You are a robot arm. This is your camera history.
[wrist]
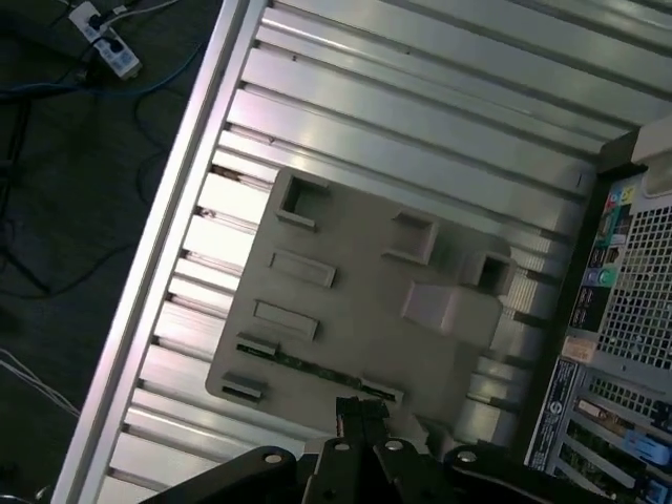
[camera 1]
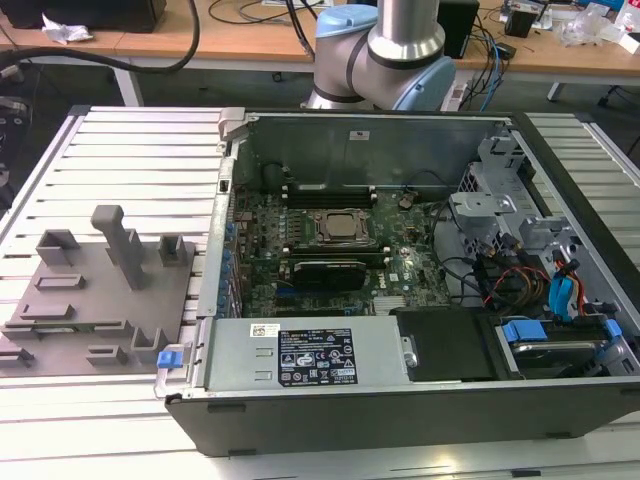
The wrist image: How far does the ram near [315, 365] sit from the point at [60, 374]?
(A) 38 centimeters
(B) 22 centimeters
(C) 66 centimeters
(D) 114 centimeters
(D)

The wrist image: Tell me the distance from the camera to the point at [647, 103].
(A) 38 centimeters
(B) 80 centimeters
(A)

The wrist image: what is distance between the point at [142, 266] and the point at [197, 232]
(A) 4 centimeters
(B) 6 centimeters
(B)

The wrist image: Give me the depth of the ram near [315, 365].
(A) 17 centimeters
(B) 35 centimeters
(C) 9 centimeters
(B)

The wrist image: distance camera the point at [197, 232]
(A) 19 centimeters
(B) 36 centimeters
(B)

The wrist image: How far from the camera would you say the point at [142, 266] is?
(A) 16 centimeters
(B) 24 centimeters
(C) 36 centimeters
(C)

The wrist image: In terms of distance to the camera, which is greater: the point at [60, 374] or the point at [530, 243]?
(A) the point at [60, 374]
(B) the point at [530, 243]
(A)

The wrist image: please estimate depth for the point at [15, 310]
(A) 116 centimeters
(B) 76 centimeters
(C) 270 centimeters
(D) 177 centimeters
(A)

